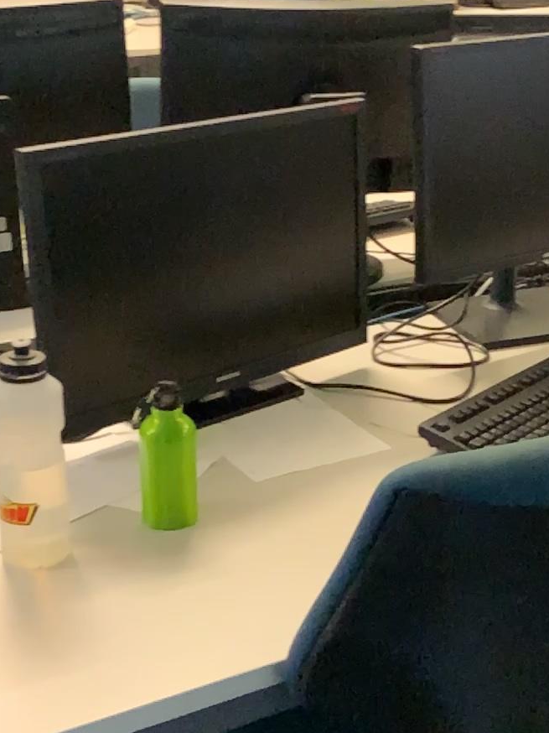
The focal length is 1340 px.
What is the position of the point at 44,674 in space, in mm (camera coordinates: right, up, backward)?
(-220, -296, -1300)

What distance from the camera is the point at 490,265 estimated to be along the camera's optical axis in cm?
214

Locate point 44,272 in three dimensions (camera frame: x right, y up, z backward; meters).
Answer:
(-0.28, 0.12, -1.68)

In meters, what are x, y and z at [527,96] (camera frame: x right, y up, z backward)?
(0.40, 0.43, -2.09)

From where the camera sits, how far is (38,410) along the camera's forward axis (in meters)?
1.46

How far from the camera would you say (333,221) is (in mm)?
1988

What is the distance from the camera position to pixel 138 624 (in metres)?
1.38

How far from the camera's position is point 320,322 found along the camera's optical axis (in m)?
2.02

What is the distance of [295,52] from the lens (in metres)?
2.36

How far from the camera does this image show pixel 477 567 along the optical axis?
3.88ft

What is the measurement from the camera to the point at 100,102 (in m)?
2.35

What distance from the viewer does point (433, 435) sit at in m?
1.60
